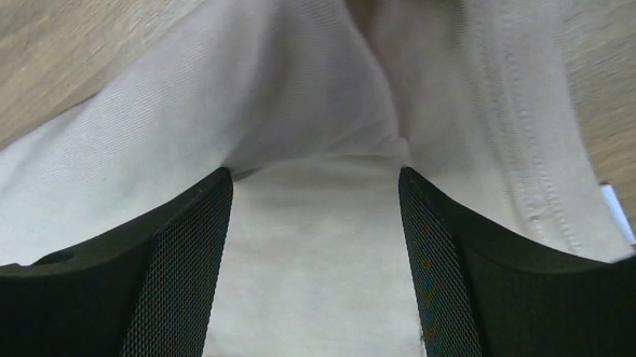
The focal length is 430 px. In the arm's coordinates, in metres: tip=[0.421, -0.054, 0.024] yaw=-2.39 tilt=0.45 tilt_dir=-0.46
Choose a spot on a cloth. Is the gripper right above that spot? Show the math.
Cloth: at (383, 44)
Going straight down, the gripper lands at: (314, 172)
Error right in the picture ≈ 0.022 m
Error up in the picture ≈ 0.047 m
Picture right, in the arm's axes = (cos(yaw), sin(yaw)) = (cos(-2.39), sin(-2.39)) = (-0.731, -0.683)
Picture up, in the arm's axes = (-sin(yaw), cos(yaw)) = (0.683, -0.731)
Move = error right × picture right + error up × picture up = 0.022 × (-0.731, -0.683) + 0.047 × (0.683, -0.731) = (0.016, -0.049) m
Goal = tip + move = (0.421, -0.054) + (0.016, -0.049) = (0.437, -0.103) m
Distance to move = √(0.016² + (-0.049)²) = 0.052 m
Lined up (within 0.02 m)? 0.052 ≥ 0.02, so no
